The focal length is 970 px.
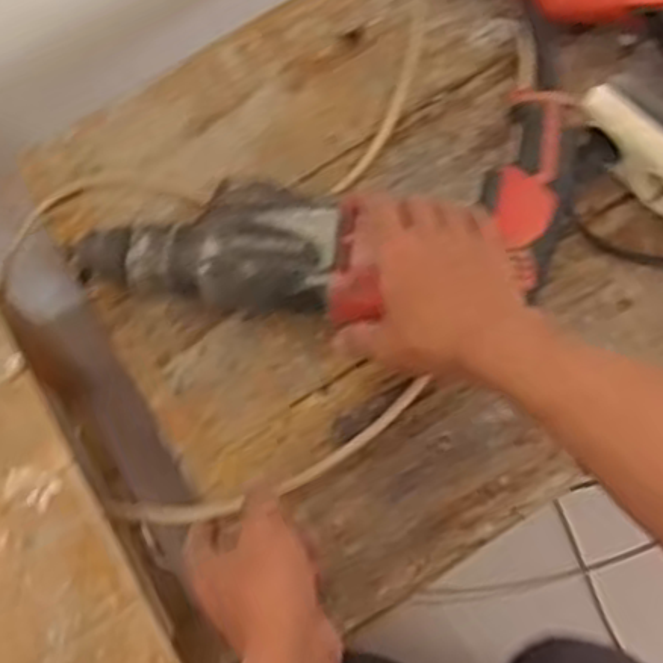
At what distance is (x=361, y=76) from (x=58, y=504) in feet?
1.358

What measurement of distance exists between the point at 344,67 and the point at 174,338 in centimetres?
26.9

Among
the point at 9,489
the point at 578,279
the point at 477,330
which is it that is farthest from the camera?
the point at 578,279

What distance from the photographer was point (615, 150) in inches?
28.88

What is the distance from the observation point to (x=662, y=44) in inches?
30.41

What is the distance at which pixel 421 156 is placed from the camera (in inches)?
30.74

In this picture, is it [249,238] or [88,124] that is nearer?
[249,238]

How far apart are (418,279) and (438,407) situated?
0.512 ft

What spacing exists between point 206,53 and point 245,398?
29.9 centimetres

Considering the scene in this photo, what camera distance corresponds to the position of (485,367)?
1.833 ft

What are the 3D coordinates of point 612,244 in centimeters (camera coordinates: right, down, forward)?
(20.9, -6.8, 76.0)

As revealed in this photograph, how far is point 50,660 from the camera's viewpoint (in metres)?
0.652

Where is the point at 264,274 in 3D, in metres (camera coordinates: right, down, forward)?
(-0.048, -0.041, 0.684)

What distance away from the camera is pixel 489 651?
1386 millimetres

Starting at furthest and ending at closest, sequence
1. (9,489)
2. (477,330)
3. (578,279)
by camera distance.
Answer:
1. (578,279)
2. (9,489)
3. (477,330)

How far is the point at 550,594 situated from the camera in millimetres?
1356

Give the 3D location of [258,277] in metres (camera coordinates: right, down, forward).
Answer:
(-0.052, -0.038, 0.684)

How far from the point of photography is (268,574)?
57.8cm

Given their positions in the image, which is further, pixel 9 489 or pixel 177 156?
pixel 177 156

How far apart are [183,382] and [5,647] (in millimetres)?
211

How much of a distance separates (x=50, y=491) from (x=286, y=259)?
0.750 ft

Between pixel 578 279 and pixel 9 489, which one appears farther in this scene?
pixel 578 279

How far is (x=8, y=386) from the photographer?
2.246 ft
